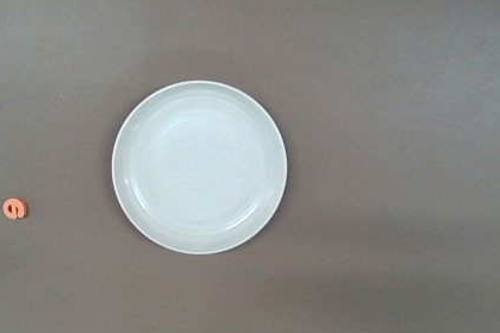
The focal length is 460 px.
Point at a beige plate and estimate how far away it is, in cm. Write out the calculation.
Pixel: (200, 167)
Edge pixels: (111, 168), (287, 168)
Apparent size = 287 - 111 = 176 px
Real size ~ 20.0 cm
Depth = focal length * real size / apparent size = 460 * 20.0 / 176 = 52.3 cm
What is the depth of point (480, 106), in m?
0.526
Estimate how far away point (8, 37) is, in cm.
52.4
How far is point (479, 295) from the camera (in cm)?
56.5
